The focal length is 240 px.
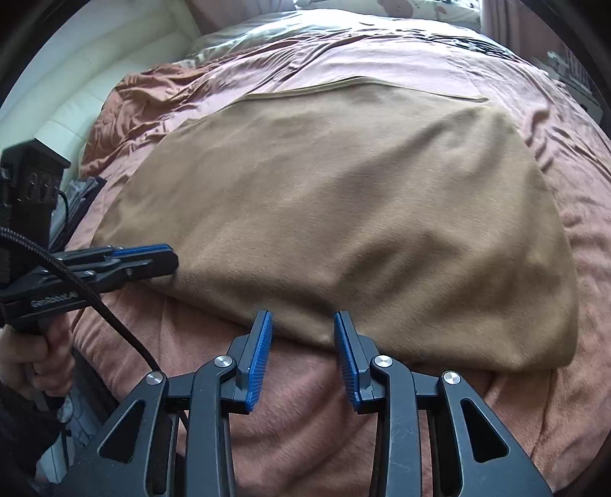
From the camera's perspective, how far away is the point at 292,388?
0.132 metres

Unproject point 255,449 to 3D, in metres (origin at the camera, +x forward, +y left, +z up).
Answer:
(0.117, 0.031, -0.116)

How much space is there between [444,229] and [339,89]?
0.802ft

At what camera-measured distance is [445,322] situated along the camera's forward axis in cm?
12.0

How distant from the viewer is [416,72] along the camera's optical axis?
28.9 centimetres

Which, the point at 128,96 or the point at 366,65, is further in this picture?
the point at 128,96

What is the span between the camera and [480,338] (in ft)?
0.356

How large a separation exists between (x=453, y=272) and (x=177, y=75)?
1.053 m

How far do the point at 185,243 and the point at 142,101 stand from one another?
2.514 feet

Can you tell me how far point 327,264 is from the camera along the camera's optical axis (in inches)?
6.14

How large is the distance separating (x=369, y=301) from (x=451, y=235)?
68mm

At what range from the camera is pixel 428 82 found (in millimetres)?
265

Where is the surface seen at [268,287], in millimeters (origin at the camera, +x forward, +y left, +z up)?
(161, 25, -18)

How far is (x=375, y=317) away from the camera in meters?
0.137

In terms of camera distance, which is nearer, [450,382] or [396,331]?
[450,382]

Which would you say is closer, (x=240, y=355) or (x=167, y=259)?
(x=240, y=355)

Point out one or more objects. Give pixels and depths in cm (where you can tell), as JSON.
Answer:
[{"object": "black cable", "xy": [114, 325]}, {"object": "fleecy pink blanket", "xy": [305, 412], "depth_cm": 12.2}, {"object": "pale padded headboard", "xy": [76, 88]}]

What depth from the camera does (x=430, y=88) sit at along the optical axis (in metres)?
0.255
